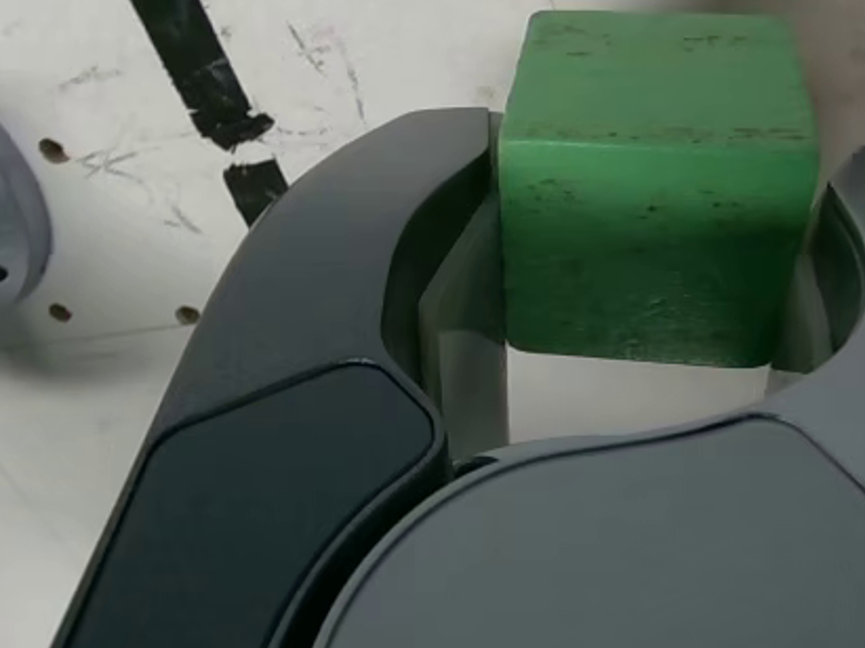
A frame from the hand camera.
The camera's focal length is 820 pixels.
1. Tell me how wide the green cube is.
[a] 333 mm [b] 78 mm [c] 161 mm [d] 38 mm
[d] 38 mm
2. Depth reading at the green cube?
[a] 98 mm [b] 56 mm
[a] 98 mm
